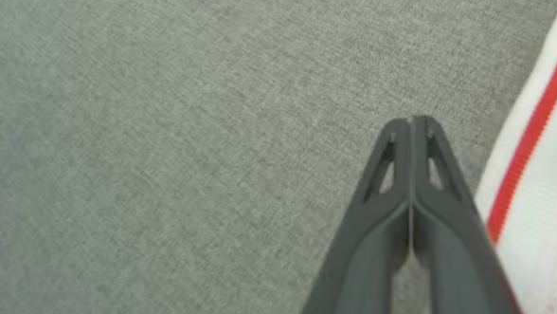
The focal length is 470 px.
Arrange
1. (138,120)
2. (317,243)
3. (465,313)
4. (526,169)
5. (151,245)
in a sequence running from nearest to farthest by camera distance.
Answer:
(465,313)
(526,169)
(317,243)
(151,245)
(138,120)

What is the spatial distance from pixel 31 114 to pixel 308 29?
11.8 cm

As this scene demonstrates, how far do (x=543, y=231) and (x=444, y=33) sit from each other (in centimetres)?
7.9

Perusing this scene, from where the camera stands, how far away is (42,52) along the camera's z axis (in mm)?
222

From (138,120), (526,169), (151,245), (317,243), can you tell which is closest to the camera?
(526,169)

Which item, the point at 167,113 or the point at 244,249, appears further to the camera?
the point at 167,113

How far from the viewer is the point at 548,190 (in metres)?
0.088

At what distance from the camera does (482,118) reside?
12.7cm

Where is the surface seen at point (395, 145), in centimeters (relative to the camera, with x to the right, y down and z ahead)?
(2.3, -0.2, 9.1)

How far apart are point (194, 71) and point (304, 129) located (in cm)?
5.3

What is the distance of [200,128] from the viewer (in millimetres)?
168

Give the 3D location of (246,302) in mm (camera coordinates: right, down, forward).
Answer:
(-8, 39, 140)

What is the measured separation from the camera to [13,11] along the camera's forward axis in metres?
0.245

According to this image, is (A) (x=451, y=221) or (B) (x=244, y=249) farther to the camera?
(B) (x=244, y=249)

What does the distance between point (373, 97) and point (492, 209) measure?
6.2 cm

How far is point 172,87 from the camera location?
7.14 inches

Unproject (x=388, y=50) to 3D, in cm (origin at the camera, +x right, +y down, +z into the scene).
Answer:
(3.5, -3.5, 14.8)

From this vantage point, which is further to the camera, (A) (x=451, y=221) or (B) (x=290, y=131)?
(B) (x=290, y=131)

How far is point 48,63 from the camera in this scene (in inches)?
8.57

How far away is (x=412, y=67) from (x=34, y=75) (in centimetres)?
16.1

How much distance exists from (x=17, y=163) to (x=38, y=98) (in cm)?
2.7

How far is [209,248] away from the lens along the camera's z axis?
0.496 feet

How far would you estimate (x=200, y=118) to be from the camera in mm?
170
